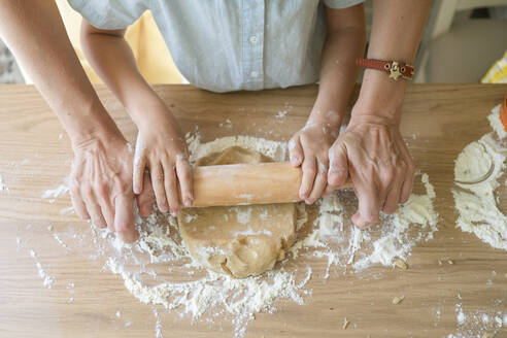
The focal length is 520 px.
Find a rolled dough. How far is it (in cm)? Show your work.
Pixel: (238, 228)
Edge pixels: (214, 153), (252, 274)
Size in the image = √((252 - 214)² + (274 - 153)²) = 127 px
Real size ≈ 14.5 cm
Distance from the camera = focal length × real size / size in the image = 520 × 14.5 / 127 = 59.4 cm
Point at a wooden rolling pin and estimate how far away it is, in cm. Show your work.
Pixel: (248, 184)
Edge pixels: (195, 187), (347, 180)
Size in the image = √((347 - 195)² + (187 - 180)²) = 152 px
Real size ≈ 17.0 cm
Distance from the camera = focal length × real size / size in the image = 520 × 17.0 / 152 = 58.2 cm
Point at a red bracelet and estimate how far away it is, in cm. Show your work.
Pixel: (389, 67)
Edge pixels: (356, 60), (412, 73)
Size in the image = √((412 - 356)² + (73 - 60)²) = 57 px
Real size ≈ 6.8 cm
Distance from the camera = focal length × real size / size in the image = 520 × 6.8 / 57 = 62.0 cm
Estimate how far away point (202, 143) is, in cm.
66.0
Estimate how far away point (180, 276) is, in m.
0.59
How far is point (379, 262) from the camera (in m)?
0.59
